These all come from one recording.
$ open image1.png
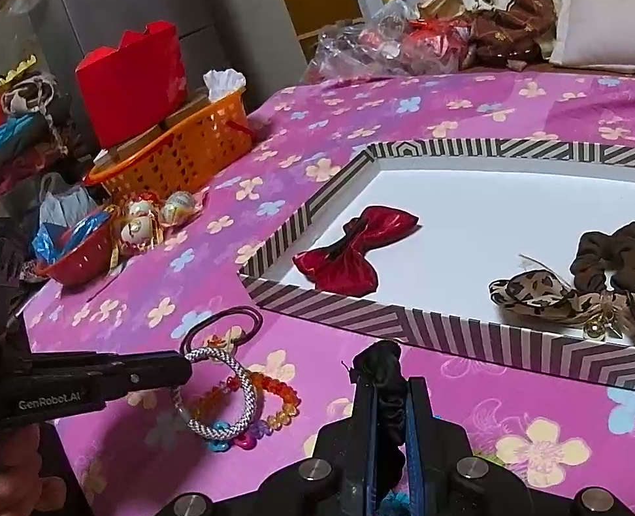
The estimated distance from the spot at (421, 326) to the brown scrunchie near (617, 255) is 13.0 centimetres.
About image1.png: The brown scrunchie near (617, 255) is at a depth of 19.4 centimetres.
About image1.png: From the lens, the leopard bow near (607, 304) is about 18.3 centimetres away.
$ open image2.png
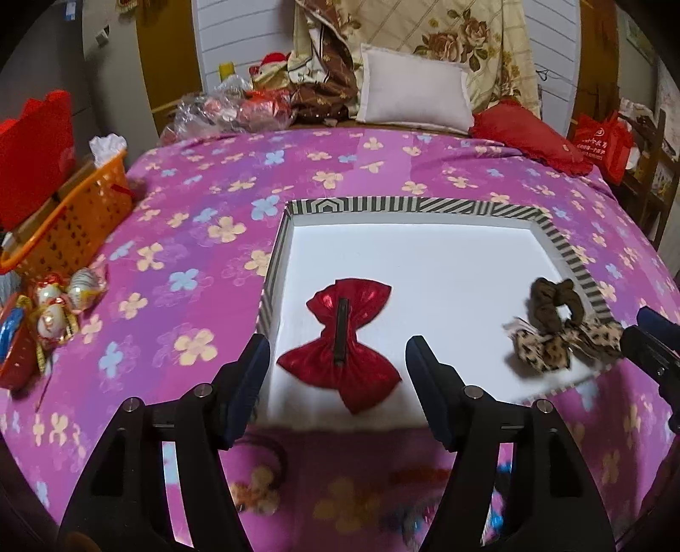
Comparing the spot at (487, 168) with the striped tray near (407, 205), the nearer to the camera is the striped tray near (407, 205).
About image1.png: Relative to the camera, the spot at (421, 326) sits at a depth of 22.1 centimetres.
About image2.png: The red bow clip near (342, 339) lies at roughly 17.8 centimetres from the camera.
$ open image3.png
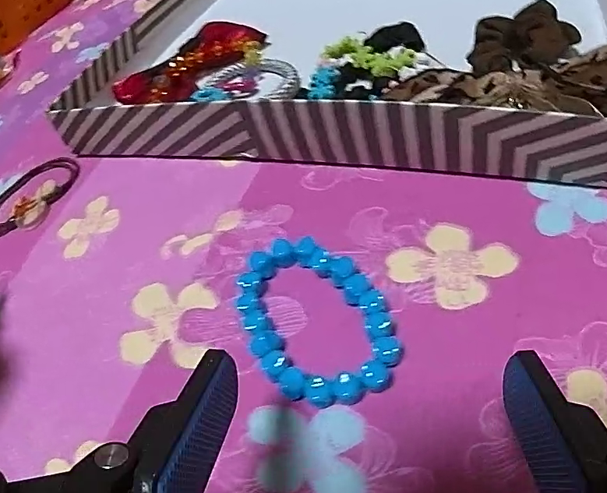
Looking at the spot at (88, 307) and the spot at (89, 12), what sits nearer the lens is the spot at (88, 307).
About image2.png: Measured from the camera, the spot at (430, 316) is 21.2 centimetres away.
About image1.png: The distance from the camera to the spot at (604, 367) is 15.6 centimetres.
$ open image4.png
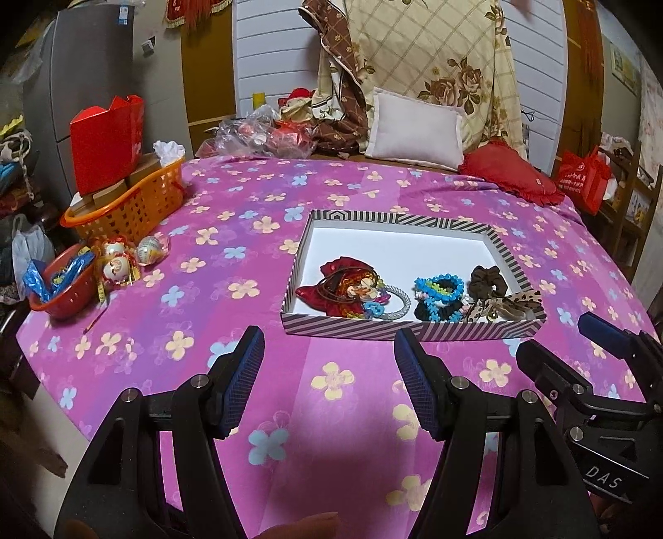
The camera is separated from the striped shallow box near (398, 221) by 41.8 centimetres.
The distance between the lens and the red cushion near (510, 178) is 66.6 centimetres.
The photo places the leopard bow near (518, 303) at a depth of 25.2 centimetres.
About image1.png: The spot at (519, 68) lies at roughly 78.0 centimetres from the camera.
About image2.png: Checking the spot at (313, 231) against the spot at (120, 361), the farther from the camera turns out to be the spot at (313, 231).
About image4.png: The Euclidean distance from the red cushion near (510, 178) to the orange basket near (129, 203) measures 106.3 centimetres.
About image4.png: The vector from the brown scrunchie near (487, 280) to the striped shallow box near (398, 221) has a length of 18.1 centimetres.
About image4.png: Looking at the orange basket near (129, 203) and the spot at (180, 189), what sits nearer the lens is the orange basket near (129, 203).
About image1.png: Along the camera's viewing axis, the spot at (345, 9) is 126.9 centimetres out.
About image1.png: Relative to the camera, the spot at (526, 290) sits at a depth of 19.1 centimetres.
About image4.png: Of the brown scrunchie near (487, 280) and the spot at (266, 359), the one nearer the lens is the spot at (266, 359).
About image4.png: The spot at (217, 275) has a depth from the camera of 35.4 centimetres.
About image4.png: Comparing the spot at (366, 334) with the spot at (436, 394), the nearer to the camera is the spot at (436, 394).
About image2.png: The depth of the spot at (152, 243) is 30.4 centimetres.
